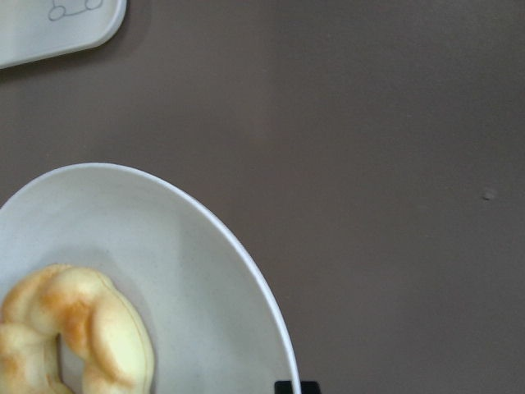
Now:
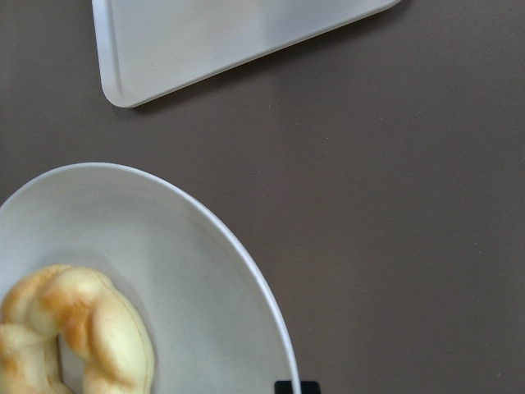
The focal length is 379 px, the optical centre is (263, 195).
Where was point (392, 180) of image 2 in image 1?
hidden
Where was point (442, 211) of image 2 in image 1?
hidden
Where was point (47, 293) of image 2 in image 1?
moved
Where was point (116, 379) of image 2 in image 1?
moved
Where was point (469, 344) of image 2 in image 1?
hidden
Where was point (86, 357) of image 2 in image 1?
moved
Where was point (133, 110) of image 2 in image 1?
out of view
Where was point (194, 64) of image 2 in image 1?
out of view
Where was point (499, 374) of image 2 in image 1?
hidden
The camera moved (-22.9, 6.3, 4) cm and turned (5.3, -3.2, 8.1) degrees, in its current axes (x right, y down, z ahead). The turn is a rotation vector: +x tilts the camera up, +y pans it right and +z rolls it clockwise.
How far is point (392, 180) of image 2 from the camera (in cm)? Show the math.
Same point in image 1: hidden, so can't triangulate
Depth by eye ≈ 27.6 cm
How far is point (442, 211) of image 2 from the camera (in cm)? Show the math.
Same point in image 1: hidden, so can't triangulate
Depth by eye ≈ 26.2 cm
